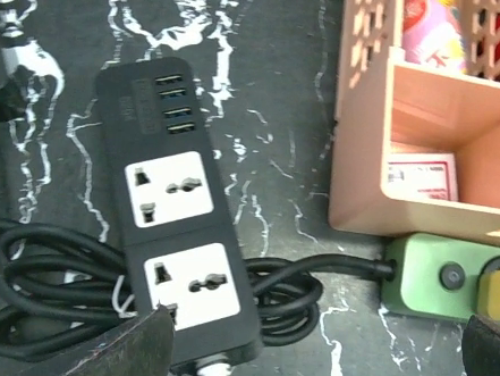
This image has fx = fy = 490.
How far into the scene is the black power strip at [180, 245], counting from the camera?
About 21.2 cm
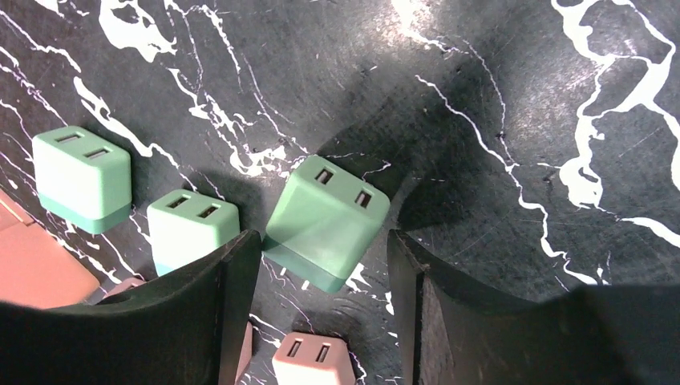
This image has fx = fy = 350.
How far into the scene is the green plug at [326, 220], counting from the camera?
About 13.2 cm
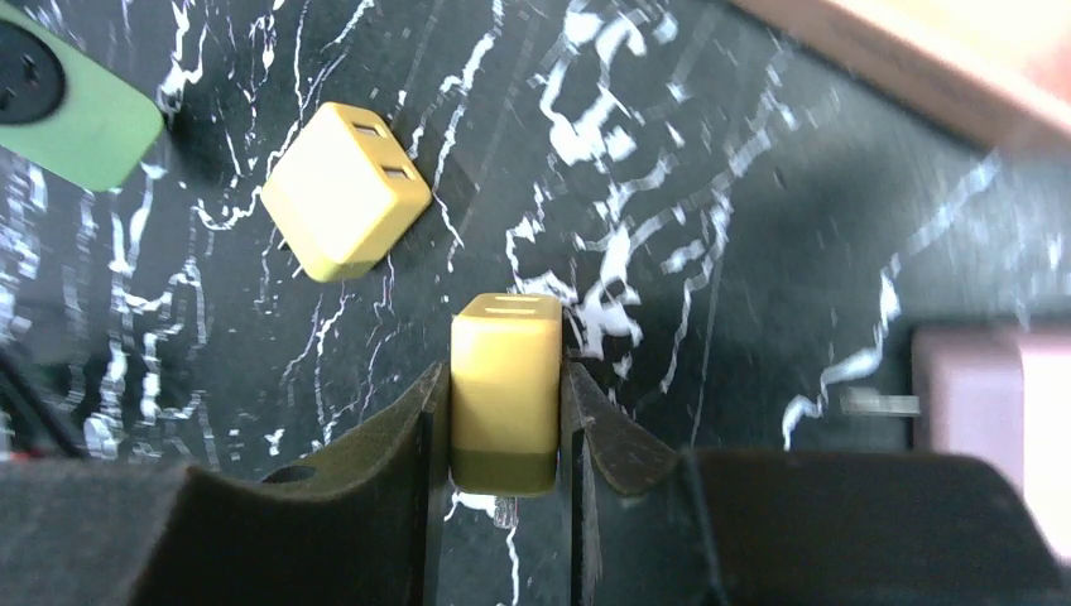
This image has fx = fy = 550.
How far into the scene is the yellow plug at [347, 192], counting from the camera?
About 16.7 cm
